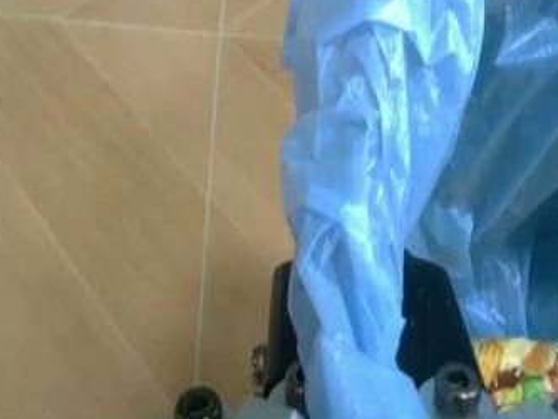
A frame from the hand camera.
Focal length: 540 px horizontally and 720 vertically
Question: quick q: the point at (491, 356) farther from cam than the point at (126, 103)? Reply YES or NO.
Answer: NO

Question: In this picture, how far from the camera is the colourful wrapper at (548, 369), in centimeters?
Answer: Roughly 20.7 cm.

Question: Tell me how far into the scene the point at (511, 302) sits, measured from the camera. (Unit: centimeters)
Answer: I'd estimate 24.6 cm.

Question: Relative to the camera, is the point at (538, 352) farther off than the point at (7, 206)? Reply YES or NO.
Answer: NO

